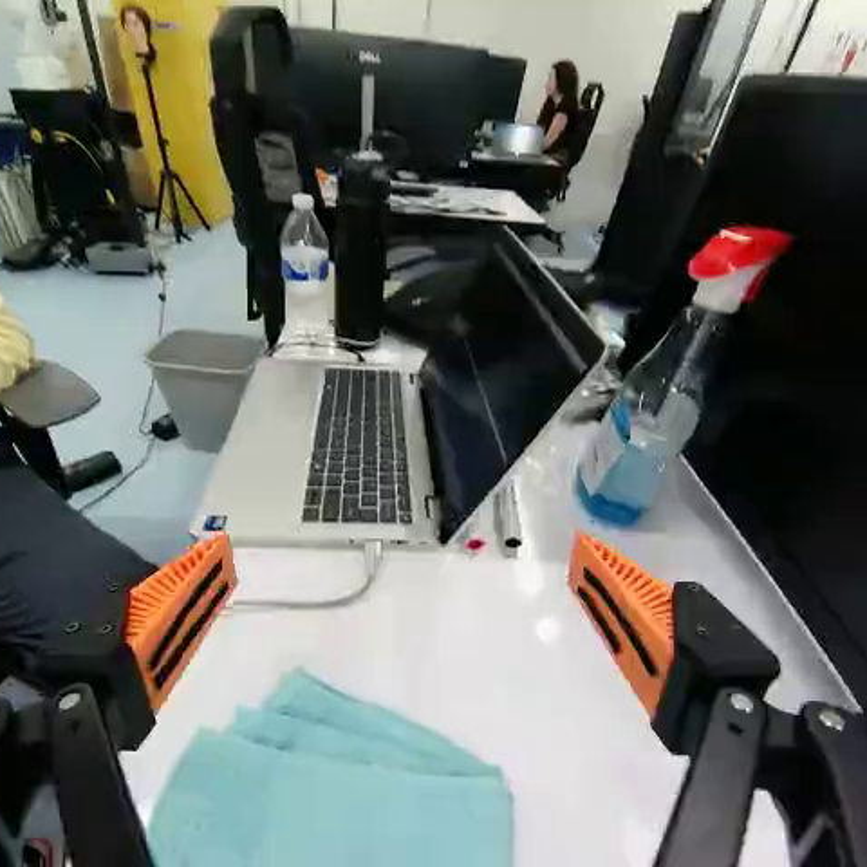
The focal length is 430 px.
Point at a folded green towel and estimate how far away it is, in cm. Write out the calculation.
Position in the image: (342, 804)
Edges: (174, 768), (497, 768)
Size in the image = 497 - 174 = 323 px
Actual size ≈ 18.9 cm
Distance = focal length * actual size / size in the image = 430 * 18.9 / 323 = 25.2 cm
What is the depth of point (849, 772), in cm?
8.6
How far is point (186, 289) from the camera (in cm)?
263.1
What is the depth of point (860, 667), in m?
0.280
